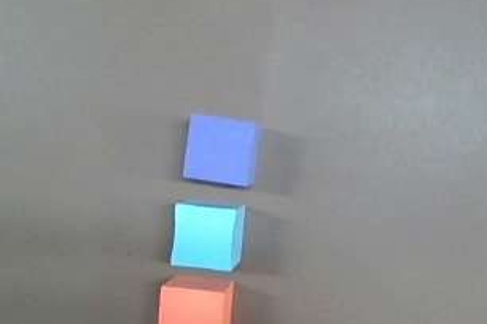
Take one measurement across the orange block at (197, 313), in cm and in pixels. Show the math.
Actual size ≈ 6.8 cm
Edge pixels: (160, 310), (230, 316)
Size in the image = √((230 − 160)² + (316 − 310)²) = 70 px
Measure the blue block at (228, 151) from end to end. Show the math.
Actual size ≈ 6.6 cm
Edge pixels: (186, 145), (257, 155)
Size in the image = √((257 − 186)² + (155 − 145)²) = 72 px
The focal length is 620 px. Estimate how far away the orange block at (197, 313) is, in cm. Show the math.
Distance = focal length × actual size / size in the image = 620 × 6.8 / 70 = 60.2 cm
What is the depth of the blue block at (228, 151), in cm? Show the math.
Distance = focal length × actual size / size in the image = 620 × 6.6 / 72 = 56.8 cm
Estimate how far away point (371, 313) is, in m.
0.656
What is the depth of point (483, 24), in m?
0.614
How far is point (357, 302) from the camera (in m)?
0.655
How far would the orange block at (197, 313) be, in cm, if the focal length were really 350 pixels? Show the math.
Distance = focal length × actual size / size in the image = 350 × 6.8 / 70 = 34.0 cm
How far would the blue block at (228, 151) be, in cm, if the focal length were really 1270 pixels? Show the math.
Distance = focal length × actual size / size in the image = 1270 × 6.6 / 72 = 116.4 cm
